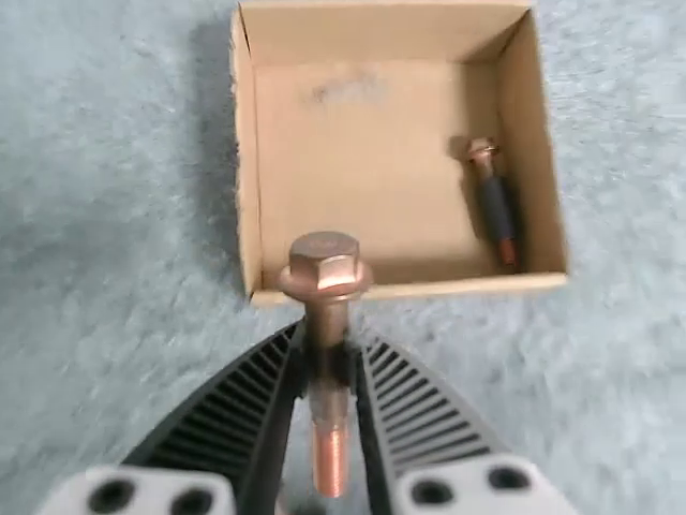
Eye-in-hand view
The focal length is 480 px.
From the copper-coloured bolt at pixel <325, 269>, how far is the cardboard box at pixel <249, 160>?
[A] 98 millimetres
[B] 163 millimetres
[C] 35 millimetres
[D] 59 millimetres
[B] 163 millimetres
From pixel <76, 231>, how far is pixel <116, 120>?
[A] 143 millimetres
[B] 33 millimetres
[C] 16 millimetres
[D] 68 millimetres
[D] 68 millimetres
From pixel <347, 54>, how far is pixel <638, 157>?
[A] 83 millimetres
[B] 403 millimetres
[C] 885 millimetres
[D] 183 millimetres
[D] 183 millimetres
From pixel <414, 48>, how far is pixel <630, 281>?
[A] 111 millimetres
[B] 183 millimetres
[B] 183 millimetres
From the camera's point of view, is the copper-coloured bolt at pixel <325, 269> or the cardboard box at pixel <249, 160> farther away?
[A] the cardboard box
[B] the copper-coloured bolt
[A] the cardboard box
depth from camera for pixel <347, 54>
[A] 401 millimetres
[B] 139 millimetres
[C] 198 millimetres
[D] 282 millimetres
[D] 282 millimetres
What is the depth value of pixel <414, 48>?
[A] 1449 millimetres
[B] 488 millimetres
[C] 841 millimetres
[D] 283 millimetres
[D] 283 millimetres
